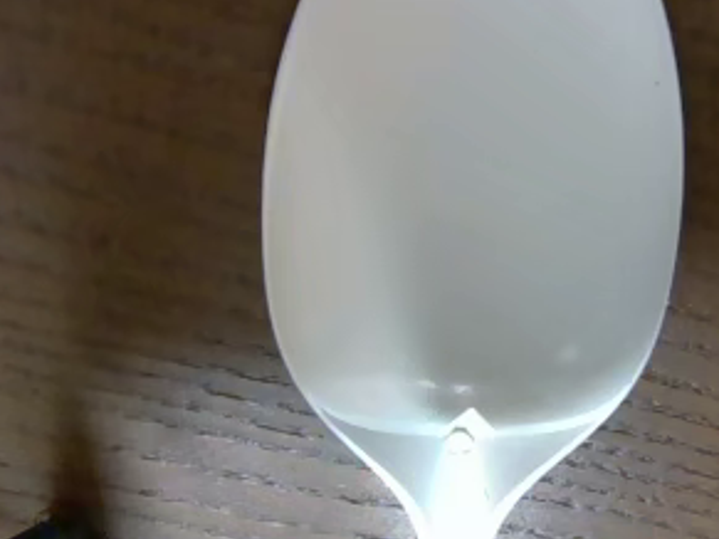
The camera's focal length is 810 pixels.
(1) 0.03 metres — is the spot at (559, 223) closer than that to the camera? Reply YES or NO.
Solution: NO
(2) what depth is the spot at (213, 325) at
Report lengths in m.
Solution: 0.082 metres
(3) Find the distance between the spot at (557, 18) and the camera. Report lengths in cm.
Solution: 6.2 centimetres
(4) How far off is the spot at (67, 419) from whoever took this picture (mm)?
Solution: 89 millimetres
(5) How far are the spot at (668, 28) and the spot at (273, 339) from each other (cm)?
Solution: 4.7 centimetres
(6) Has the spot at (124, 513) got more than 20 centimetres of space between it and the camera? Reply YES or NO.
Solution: NO
